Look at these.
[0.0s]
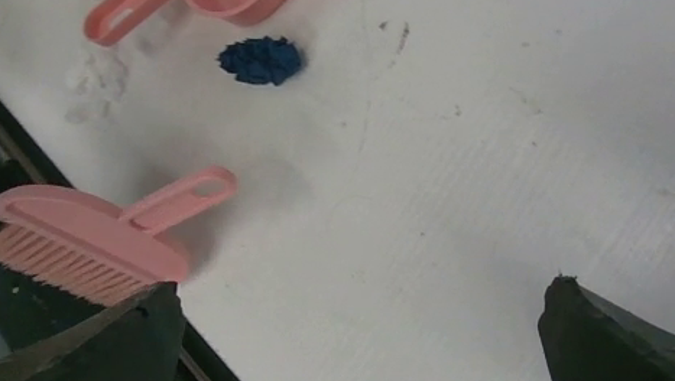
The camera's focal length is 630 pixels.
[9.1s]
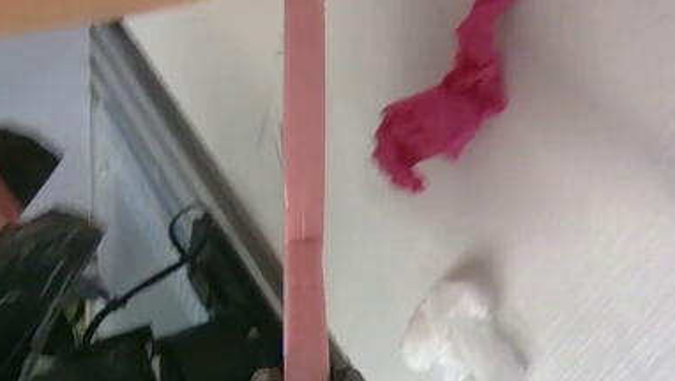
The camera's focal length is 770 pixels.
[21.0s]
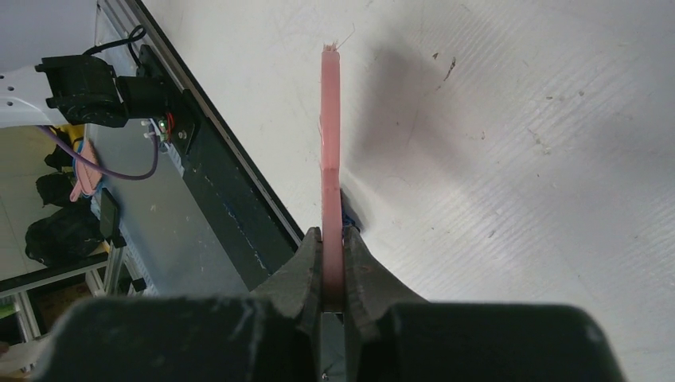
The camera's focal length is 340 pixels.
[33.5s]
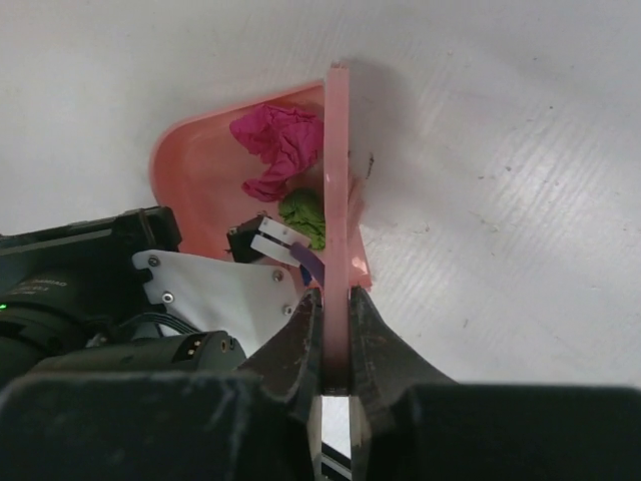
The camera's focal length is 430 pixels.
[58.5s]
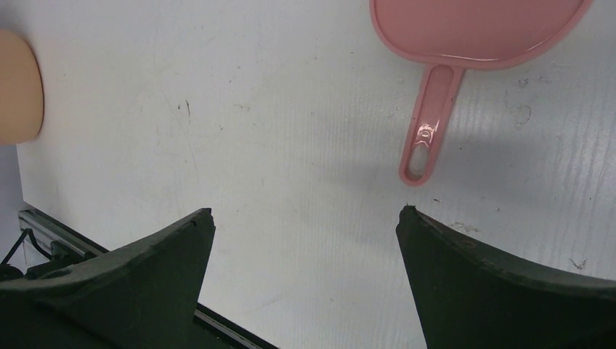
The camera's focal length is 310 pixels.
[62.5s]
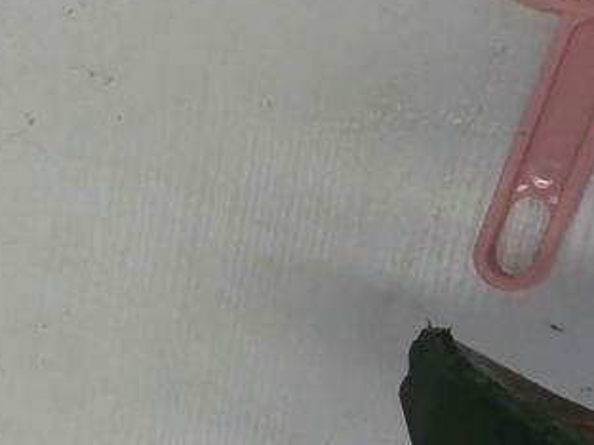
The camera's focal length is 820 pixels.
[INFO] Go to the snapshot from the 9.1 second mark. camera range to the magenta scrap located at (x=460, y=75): 27 centimetres
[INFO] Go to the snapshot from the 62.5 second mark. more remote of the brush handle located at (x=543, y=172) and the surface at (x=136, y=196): The surface at (x=136, y=196)
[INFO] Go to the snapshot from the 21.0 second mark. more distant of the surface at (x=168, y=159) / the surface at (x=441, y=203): The surface at (x=168, y=159)
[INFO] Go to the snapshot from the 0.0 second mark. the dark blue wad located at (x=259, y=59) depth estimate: 39 centimetres
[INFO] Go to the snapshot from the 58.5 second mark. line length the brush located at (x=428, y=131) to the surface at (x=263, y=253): 19 centimetres
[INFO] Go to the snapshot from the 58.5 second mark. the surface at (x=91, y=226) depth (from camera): 52 centimetres
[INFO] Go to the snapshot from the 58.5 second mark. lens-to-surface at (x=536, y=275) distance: 7 centimetres
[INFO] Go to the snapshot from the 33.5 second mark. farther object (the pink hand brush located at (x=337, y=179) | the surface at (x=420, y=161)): The surface at (x=420, y=161)
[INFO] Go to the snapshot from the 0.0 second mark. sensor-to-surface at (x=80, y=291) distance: 42 centimetres
